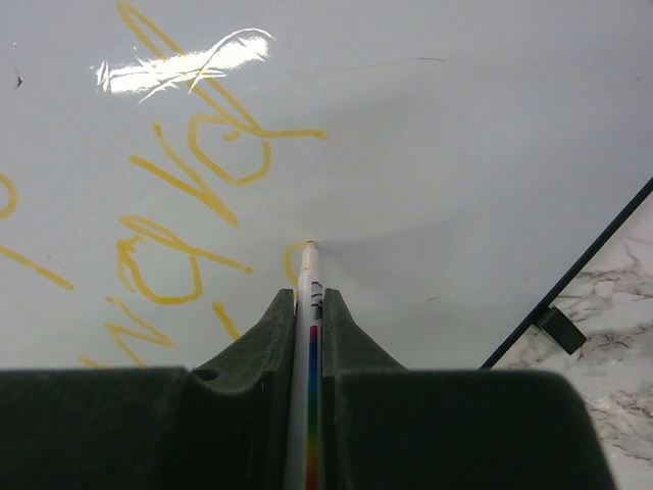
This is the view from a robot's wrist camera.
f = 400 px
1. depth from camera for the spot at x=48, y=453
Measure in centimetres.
3 cm
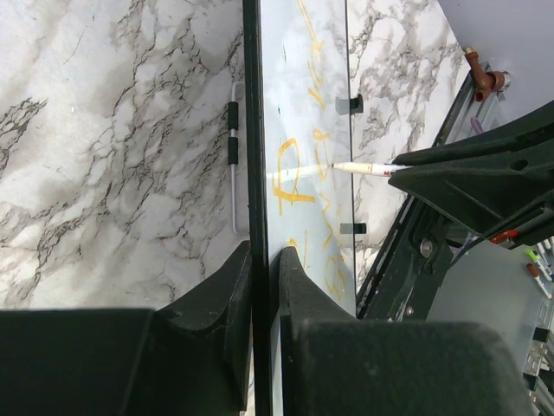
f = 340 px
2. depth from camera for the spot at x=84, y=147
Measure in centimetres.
26 cm
